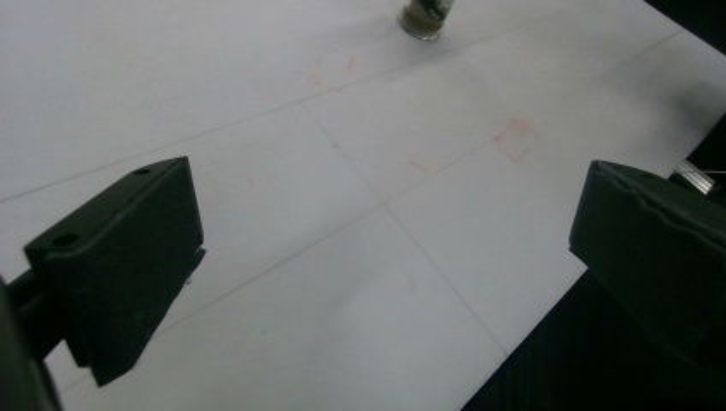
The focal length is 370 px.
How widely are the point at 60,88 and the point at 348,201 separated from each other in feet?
0.576

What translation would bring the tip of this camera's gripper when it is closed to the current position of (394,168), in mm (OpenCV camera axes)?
(16, -20, 136)

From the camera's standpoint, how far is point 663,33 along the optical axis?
47.4 centimetres

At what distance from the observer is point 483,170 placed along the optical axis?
0.867 feet

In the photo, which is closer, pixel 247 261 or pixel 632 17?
pixel 247 261

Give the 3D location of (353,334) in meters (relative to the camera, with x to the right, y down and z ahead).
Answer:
(-0.005, 0.063, 0.182)

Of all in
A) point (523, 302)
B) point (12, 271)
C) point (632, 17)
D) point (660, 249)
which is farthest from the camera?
point (632, 17)

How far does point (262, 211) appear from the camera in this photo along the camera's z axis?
0.203 m

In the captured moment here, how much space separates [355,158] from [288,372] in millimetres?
131

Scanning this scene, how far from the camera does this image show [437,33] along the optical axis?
33.0cm

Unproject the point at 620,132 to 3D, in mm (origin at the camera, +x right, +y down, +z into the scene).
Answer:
(234, -66, 335)

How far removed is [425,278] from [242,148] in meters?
0.131

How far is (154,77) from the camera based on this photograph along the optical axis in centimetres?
22.9

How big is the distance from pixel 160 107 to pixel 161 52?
48 millimetres

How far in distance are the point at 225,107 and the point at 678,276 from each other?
0.233 m

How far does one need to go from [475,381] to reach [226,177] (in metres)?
0.170

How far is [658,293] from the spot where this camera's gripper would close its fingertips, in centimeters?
6.7

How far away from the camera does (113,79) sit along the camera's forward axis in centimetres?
22.1

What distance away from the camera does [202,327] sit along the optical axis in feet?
0.544

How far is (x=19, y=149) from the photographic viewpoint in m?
0.185

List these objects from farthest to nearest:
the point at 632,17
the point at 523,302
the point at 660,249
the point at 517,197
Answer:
the point at 632,17 → the point at 517,197 → the point at 523,302 → the point at 660,249

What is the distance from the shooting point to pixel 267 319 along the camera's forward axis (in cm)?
17.5

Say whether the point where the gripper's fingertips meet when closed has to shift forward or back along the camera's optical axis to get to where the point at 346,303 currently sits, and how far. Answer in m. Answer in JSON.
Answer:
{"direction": "forward", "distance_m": 0.081}

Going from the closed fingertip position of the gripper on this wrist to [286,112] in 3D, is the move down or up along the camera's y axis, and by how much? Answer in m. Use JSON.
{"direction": "up", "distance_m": 0.057}

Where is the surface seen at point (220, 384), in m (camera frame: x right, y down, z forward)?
(-0.061, 0.076, 0.157)

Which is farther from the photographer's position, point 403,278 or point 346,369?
point 403,278

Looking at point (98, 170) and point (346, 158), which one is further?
point (346, 158)
